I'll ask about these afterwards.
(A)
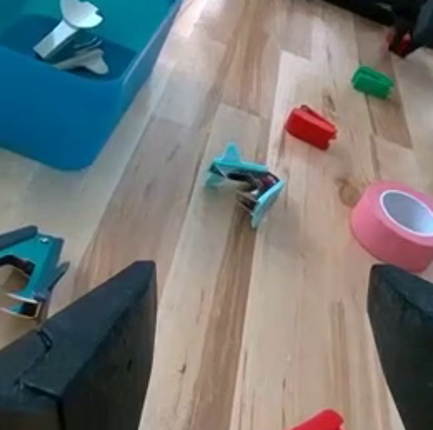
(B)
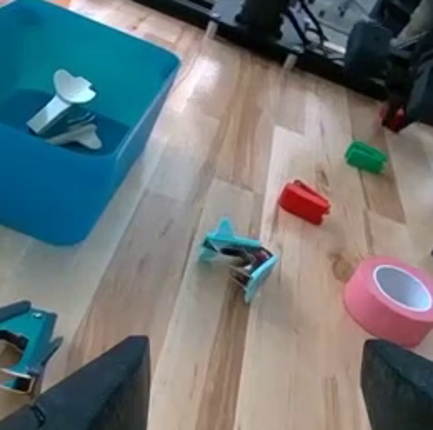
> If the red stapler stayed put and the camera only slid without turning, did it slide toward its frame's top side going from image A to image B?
yes
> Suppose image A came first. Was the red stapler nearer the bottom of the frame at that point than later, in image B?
no
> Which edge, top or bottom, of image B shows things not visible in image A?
top
